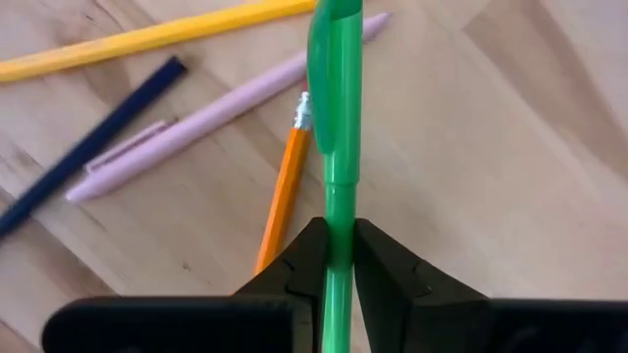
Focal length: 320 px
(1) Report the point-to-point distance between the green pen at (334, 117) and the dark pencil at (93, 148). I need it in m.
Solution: 0.108 m.
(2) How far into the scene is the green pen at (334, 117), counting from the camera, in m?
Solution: 0.091 m.
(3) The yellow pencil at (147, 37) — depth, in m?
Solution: 0.127 m.
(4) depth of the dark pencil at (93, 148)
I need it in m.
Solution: 0.133 m.
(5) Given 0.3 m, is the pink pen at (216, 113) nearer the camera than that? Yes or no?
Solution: Yes.
